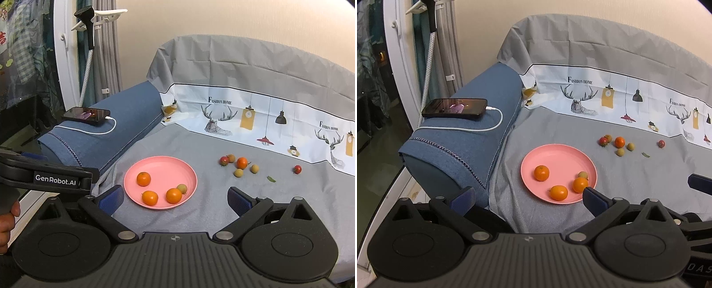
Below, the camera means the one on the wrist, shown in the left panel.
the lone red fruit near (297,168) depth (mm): 476
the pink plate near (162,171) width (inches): 7.9
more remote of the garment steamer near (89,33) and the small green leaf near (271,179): garment steamer
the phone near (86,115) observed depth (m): 0.451
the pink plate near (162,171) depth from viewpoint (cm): 50.3
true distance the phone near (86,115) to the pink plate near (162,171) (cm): 29.1
